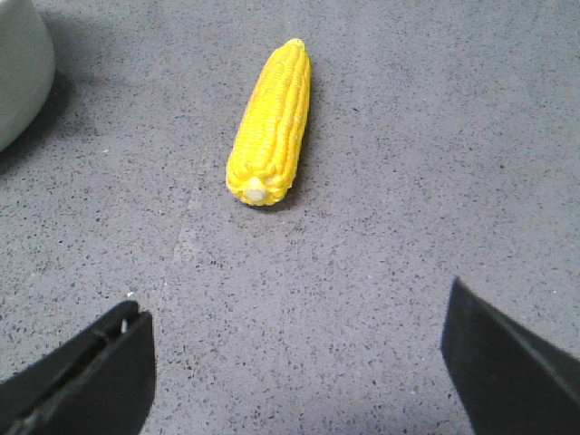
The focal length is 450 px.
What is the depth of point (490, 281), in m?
0.293
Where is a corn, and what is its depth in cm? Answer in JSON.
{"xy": [263, 162], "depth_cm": 29.4}
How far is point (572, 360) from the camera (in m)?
0.080
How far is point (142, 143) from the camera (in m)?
0.371
